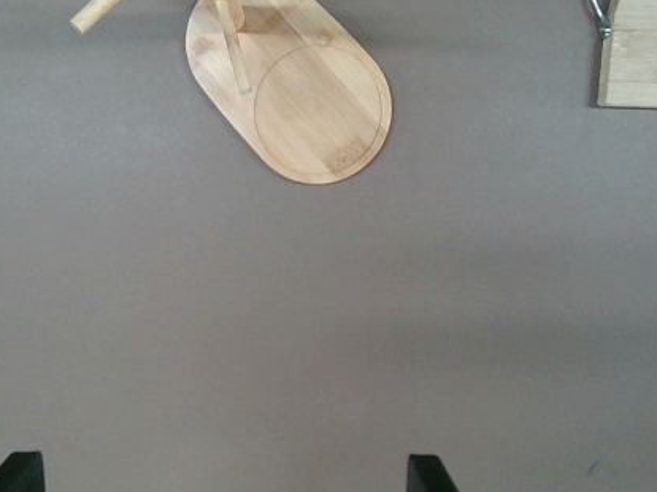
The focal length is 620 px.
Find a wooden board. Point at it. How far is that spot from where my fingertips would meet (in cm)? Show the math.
Where the fingertips would meet: pixel (225, 490), depth ≈ 16.4 cm
Wooden board: pixel (313, 116), depth ≈ 57.8 cm
Ahead = object depth − fingertip depth = 57.8 − 16.4 = 41.4 cm
Right of the fingertips ≈ 5.7 cm
Down from the fingertips ≈ -19.5 cm
Straight-line distance = √(ahead² + right² + down²) = √(41.4² + 5.7² + (-19.5)²) = 46.1 cm
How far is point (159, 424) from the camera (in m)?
0.637
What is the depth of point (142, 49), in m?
0.587
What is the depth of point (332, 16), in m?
0.575
